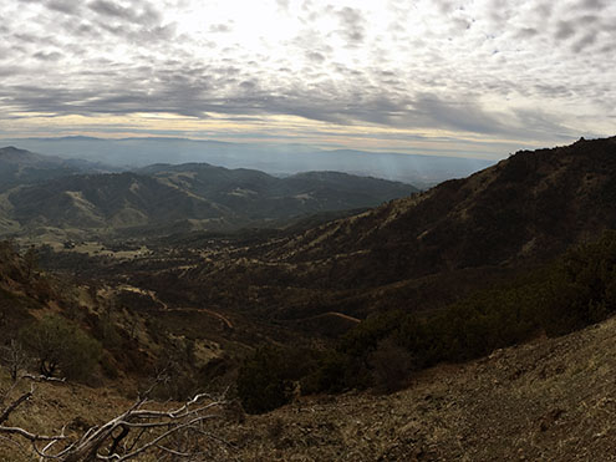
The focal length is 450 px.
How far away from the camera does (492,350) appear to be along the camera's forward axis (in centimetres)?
1876

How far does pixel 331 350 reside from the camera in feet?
74.6

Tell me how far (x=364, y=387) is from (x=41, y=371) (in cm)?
1580

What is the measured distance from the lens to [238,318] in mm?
76782

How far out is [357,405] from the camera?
610 inches

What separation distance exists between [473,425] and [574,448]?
135 inches

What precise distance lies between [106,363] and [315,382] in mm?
16701

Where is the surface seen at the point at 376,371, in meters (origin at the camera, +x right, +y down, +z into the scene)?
(2.88, 5.82, 18.36)

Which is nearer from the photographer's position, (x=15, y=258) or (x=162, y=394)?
(x=162, y=394)

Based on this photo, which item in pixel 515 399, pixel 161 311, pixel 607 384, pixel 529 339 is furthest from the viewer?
pixel 161 311

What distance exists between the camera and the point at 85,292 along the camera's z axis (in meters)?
57.8

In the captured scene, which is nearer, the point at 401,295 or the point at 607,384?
the point at 607,384

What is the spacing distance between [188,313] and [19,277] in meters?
38.6

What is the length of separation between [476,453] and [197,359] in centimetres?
3827

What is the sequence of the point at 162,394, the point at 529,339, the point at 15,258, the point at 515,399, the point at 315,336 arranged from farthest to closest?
the point at 315,336 → the point at 15,258 → the point at 162,394 → the point at 529,339 → the point at 515,399

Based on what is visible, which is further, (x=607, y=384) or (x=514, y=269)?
(x=514, y=269)

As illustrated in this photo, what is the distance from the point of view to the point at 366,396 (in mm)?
17392

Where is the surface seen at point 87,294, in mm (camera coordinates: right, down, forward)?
(-26961, 7856, 56917)

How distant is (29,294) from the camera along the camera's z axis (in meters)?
39.3

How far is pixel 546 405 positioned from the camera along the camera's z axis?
1093 cm

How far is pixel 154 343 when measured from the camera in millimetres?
47346

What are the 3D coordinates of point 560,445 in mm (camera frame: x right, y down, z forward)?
(5149, 4349, 8811)

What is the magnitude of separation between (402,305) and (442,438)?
57574mm
